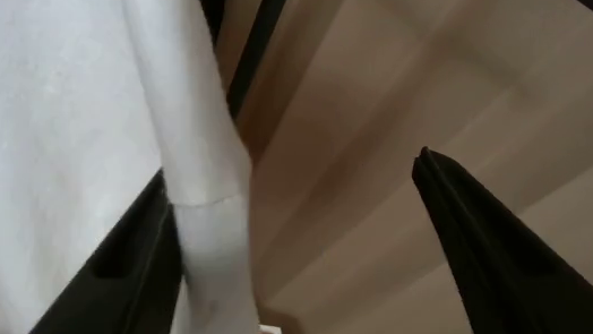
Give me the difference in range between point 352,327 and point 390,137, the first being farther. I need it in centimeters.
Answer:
30.3 cm
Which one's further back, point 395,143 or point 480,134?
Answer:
point 395,143
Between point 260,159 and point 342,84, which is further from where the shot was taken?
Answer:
point 260,159
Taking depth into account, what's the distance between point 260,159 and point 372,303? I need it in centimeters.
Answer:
41.2 cm
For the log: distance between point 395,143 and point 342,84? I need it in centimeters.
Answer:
12.9 cm
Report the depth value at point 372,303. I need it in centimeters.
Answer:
81.8 cm
